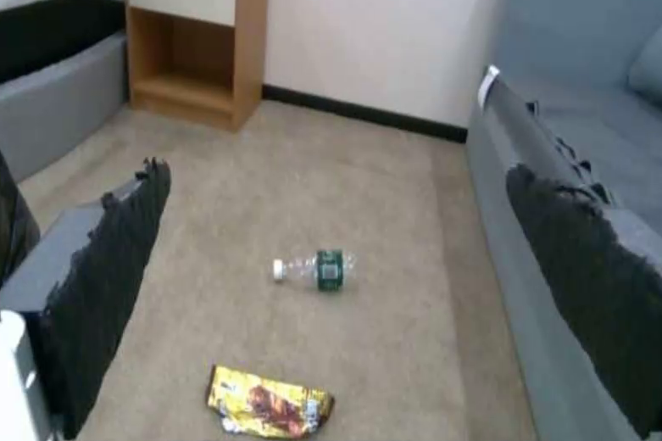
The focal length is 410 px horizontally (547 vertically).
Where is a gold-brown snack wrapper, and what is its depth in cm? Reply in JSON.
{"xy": [269, 402], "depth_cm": 65.8}
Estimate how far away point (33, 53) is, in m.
1.067
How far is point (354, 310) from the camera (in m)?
0.867
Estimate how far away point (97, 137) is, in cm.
127.8
